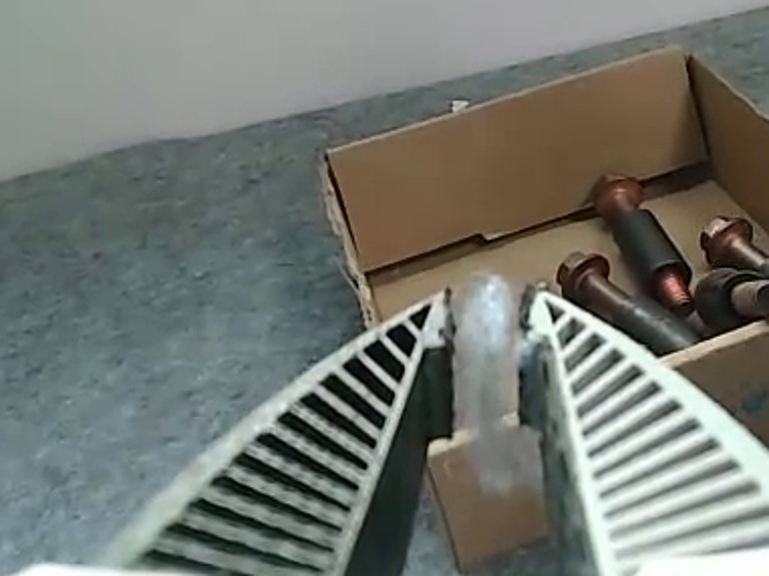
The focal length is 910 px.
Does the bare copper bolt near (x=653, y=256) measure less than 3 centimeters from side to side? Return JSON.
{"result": true}
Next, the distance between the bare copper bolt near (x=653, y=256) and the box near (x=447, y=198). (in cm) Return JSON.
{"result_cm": 8.4}
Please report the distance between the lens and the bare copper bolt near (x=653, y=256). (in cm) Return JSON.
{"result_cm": 31.9}
